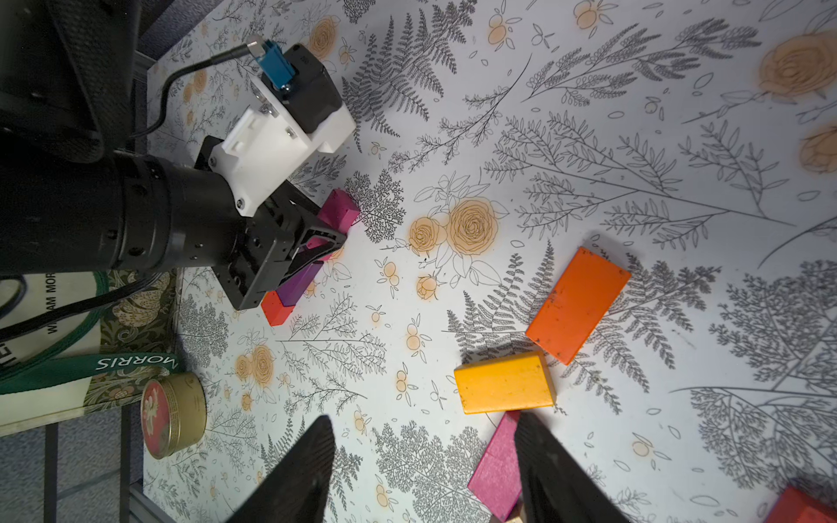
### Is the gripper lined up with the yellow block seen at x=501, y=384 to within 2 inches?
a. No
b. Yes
a

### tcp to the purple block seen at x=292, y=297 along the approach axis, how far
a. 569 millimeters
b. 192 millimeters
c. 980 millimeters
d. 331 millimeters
b

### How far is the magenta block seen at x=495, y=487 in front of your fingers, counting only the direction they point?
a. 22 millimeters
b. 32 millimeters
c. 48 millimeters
c

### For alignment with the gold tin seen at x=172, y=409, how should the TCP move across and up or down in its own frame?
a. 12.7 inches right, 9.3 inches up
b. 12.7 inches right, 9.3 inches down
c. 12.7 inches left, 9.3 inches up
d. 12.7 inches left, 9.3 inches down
d

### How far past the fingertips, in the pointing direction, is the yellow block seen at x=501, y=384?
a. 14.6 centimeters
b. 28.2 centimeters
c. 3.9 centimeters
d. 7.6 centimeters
d

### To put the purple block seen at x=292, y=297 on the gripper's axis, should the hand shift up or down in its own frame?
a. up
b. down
b

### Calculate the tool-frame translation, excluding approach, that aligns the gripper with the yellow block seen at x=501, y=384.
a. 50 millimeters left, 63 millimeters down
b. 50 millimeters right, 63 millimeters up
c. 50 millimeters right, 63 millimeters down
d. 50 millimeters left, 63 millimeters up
c

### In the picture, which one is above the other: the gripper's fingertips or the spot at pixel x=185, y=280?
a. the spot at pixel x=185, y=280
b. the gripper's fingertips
a

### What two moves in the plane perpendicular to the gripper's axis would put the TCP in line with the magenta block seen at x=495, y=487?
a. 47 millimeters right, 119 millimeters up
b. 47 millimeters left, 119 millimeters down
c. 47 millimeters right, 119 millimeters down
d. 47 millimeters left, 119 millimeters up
c

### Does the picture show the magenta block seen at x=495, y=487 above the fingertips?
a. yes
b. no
b

